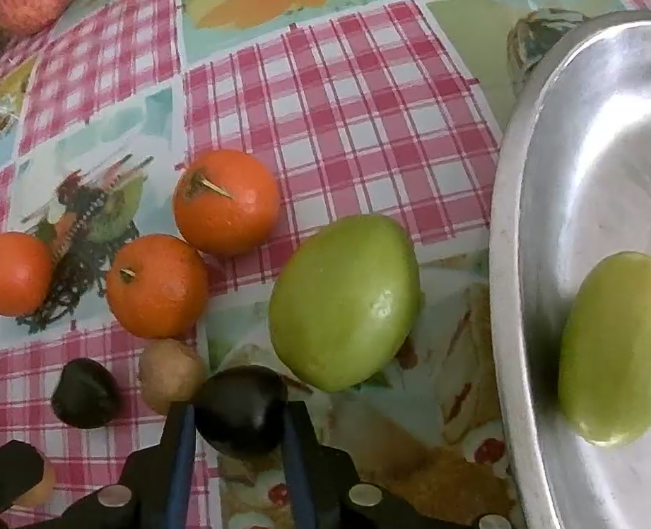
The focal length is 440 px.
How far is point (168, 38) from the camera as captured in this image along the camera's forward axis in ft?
0.70

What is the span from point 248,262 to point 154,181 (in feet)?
0.21

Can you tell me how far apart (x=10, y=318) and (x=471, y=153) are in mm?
223

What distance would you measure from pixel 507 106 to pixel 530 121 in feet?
0.15

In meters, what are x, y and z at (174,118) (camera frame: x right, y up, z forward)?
(-0.069, 0.071, 0.190)

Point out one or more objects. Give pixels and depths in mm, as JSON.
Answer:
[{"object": "steel plate", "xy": [517, 241], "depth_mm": 103}, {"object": "dark plum", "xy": [241, 409], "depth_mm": 112}]

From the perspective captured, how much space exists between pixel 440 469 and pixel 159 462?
0.08 meters

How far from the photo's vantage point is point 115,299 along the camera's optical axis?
0.13m

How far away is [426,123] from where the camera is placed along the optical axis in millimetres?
157

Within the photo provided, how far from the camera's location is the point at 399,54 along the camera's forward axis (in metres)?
0.17

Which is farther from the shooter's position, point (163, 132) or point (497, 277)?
point (163, 132)

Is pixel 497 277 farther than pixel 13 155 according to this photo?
No

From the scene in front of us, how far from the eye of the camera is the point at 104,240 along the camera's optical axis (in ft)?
0.57

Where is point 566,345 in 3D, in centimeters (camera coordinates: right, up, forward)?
(6.5, -1.9, 10.1)

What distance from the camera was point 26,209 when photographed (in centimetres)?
19.9

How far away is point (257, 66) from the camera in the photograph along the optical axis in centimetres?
18.8

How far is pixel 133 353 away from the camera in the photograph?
152 mm

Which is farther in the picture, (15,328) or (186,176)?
(15,328)
